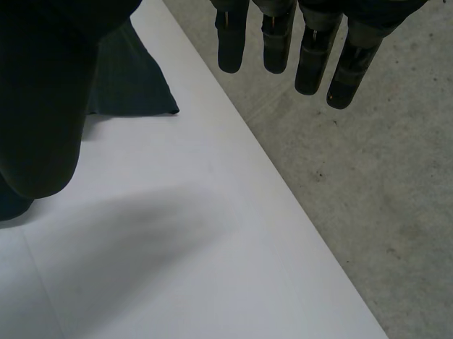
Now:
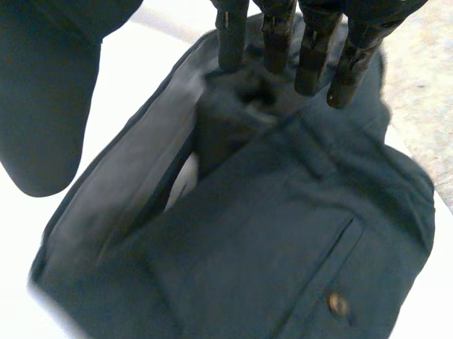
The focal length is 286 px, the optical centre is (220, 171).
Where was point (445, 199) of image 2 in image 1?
[254, 132]
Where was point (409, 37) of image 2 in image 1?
out of view
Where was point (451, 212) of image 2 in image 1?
[259, 143]
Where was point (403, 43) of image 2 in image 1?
out of view
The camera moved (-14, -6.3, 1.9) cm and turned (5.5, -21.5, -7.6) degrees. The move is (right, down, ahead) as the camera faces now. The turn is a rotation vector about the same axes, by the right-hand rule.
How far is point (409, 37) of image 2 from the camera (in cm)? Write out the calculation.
Same point in image 1: out of view, so can't triangulate
Depth ≈ 69.0 cm
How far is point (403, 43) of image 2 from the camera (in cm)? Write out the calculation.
Same point in image 1: out of view, so can't triangulate
Depth ≈ 70.0 cm
